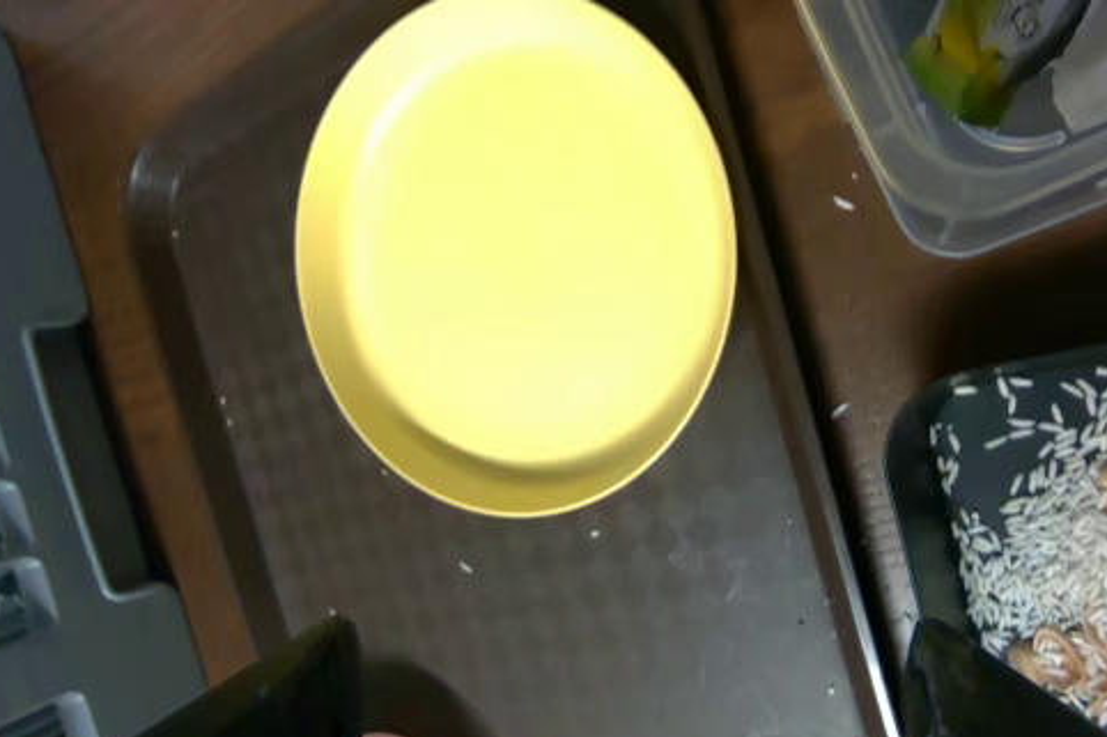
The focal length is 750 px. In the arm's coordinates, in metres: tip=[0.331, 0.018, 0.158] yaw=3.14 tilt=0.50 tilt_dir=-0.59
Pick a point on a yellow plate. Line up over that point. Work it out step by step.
Yellow plate: at (517, 262)
Going straight down, the gripper lands at: (836, 443)
Offset right in the image ≈ -0.118 m
Offset up in the image ≈ 0.059 m
Image right, in the arm's axes = (cos(yaw), sin(yaw)) = (cos(3.14), sin(3.14)) = (-1.000, 0.002)
Image up, in the arm's axes = (-sin(yaw), cos(yaw)) = (-0.002, -1.000)
Move = offset right · image right + offset up · image up = -0.118 · (-1.000, 0.002) + 0.059 · (-0.002, -1.000) = (0.118, -0.059) m
Goal = tip + move = (0.331, 0.018) + (0.118, -0.059) = (0.449, -0.041) m
Distance to move = √(0.118² + (-0.059)²) = 0.132 m
Already lined up (within 0.02 m)? 0.132 ≥ 0.02, so no
